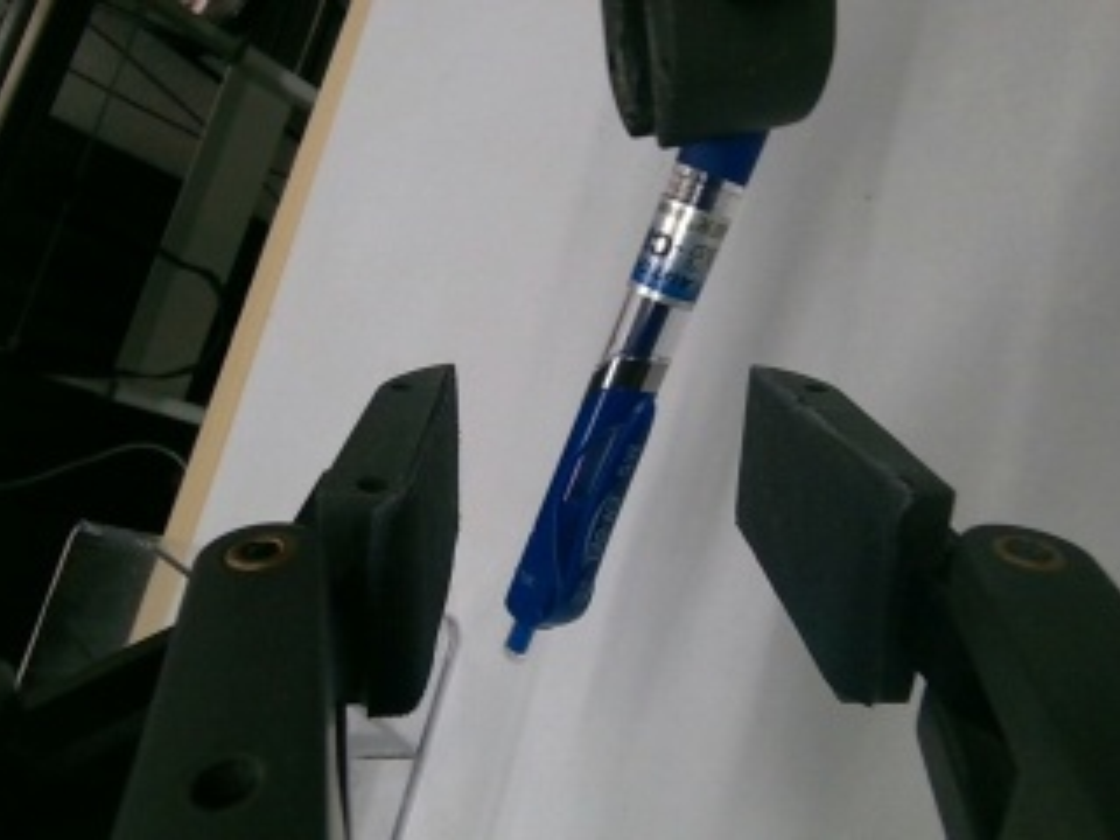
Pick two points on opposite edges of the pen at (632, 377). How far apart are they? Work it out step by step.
Actual size ≈ 9.6 cm
Edges: (531, 641), (725, 139)
Size in the image = √((725 - 531)² + (641 - 139)²) = 538 px
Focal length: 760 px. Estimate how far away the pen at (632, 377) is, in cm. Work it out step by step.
Distance from the camera = focal length × actual size / size in the image = 760 × 9.6 / 538 = 13.6 cm
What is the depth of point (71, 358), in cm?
145.8
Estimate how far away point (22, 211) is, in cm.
142.2
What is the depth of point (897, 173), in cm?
18.6
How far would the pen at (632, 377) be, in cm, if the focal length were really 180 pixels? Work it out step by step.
Distance from the camera = focal length × actual size / size in the image = 180 × 9.6 / 538 = 3.2 cm
